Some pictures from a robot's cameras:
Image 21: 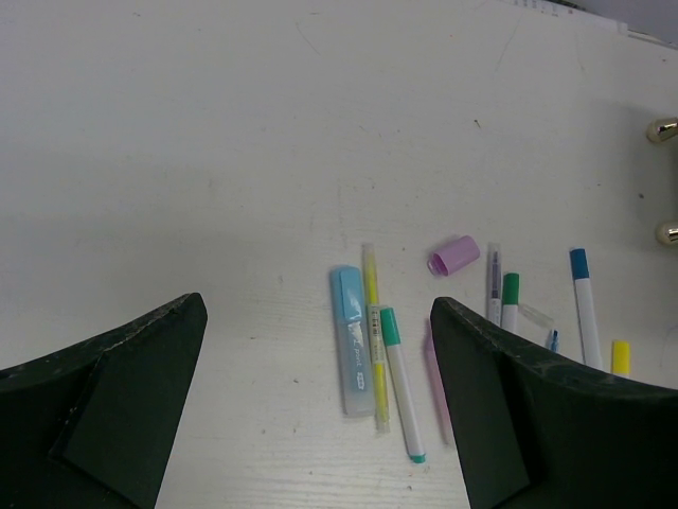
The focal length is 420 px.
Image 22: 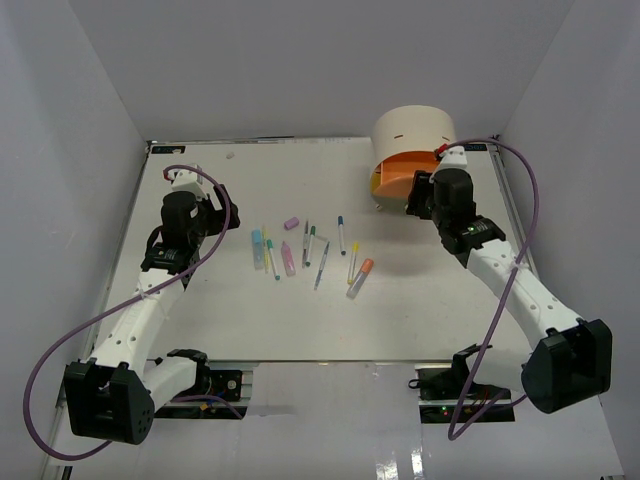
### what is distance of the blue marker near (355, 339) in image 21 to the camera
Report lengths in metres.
0.331 metres.

